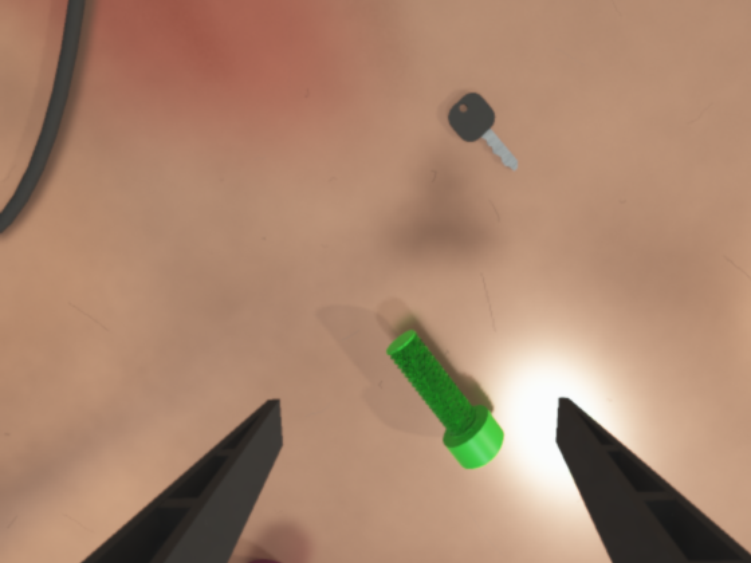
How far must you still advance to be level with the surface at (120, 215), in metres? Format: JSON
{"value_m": 0.140}
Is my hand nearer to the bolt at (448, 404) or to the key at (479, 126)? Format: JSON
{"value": "bolt"}
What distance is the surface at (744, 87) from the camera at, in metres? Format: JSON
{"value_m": 0.213}
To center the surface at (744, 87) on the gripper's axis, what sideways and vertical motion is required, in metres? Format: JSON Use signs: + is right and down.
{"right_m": 0.164, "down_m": -0.107}
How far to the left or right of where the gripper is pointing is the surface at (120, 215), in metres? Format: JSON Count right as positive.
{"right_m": -0.166}
